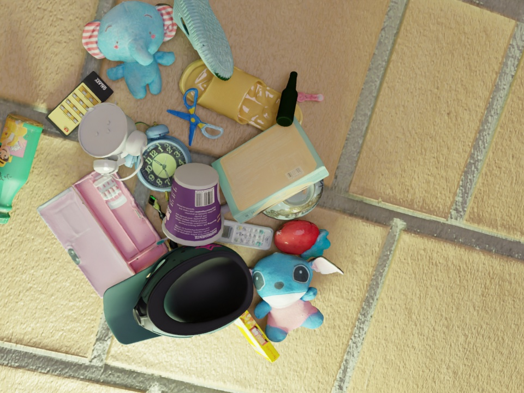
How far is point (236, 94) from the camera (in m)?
0.951
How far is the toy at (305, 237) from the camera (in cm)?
106.5
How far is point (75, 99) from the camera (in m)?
0.980
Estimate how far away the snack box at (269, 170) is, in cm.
96.9
